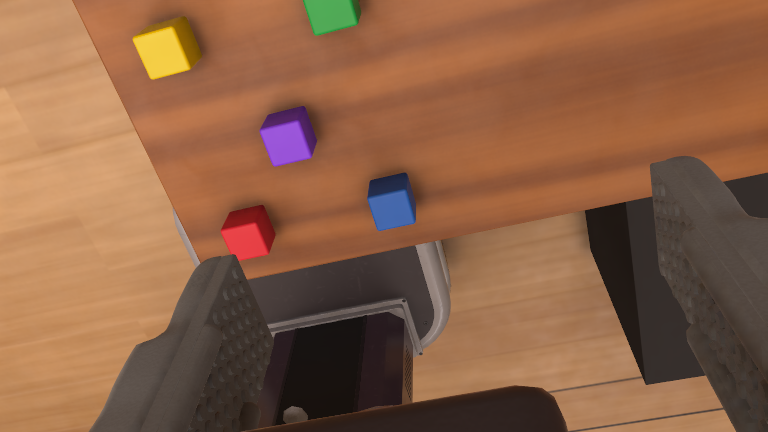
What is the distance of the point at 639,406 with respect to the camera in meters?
1.560

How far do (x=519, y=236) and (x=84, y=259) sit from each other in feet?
2.992

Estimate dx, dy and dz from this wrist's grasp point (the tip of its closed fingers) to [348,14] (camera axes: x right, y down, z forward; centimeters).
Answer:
(-3.4, -11.9, 20.5)

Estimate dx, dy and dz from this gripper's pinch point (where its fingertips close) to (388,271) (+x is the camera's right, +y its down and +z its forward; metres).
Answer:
(-0.007, 0.081, 0.944)

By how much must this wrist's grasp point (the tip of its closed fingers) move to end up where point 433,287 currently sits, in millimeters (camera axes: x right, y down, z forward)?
(68, 109, 957)

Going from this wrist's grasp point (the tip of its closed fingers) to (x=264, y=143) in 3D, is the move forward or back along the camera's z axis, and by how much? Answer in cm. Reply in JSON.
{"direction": "forward", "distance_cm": 24.6}

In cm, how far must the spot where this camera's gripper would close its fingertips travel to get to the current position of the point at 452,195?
28.9

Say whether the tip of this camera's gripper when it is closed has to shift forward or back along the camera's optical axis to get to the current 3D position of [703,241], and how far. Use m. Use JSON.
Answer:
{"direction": "back", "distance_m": 0.042}

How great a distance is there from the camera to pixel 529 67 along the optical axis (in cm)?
39.9

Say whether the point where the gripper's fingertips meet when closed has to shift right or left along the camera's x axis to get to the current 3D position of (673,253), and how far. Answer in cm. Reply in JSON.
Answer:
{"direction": "right", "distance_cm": 4.6}

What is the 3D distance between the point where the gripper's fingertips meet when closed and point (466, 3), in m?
0.262

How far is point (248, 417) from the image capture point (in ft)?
0.465

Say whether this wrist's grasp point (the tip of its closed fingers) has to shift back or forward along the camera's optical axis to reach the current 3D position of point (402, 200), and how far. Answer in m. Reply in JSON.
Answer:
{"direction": "forward", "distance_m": 0.261}

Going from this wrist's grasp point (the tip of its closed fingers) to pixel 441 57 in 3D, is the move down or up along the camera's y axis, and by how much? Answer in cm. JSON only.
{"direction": "up", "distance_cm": 10.5}

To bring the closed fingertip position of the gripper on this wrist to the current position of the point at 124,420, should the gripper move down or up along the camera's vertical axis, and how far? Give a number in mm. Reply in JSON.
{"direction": "down", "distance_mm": 25}

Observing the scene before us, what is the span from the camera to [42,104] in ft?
4.086

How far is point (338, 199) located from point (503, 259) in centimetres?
96.9

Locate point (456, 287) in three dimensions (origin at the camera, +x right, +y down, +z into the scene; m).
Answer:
(0.153, 0.151, 1.413)

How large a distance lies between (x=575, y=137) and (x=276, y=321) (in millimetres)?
836

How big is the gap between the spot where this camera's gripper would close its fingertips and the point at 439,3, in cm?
26.1
